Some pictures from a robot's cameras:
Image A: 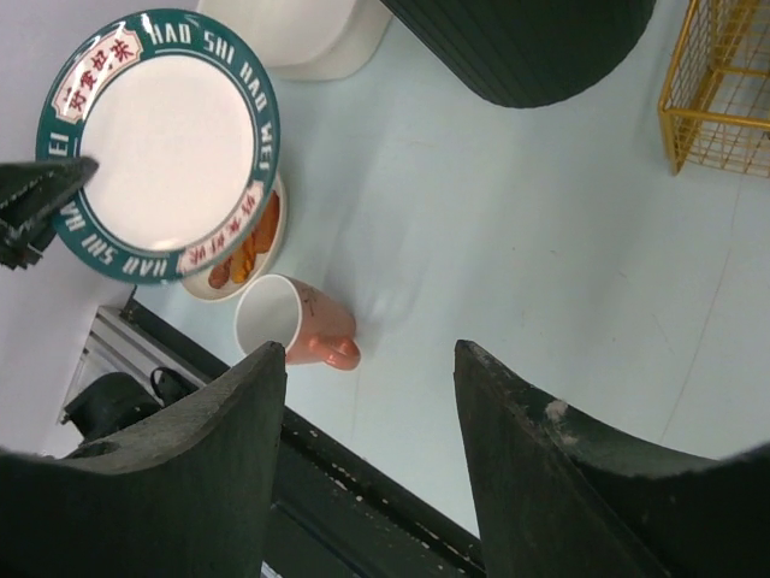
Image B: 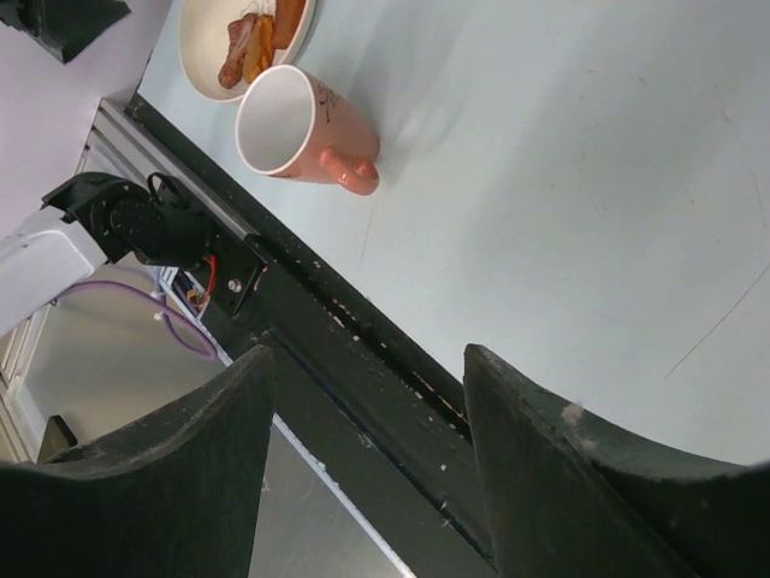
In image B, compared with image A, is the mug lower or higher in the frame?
higher
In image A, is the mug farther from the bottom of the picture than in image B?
no
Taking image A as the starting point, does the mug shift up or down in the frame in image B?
up
